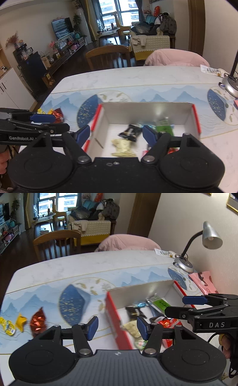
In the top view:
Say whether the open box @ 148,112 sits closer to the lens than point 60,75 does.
yes
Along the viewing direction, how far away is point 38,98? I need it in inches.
77.2 in
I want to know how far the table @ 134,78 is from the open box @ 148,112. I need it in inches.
11.3 in
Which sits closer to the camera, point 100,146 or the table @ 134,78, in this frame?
point 100,146
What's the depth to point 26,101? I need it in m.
1.639 m
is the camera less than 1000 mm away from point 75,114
yes
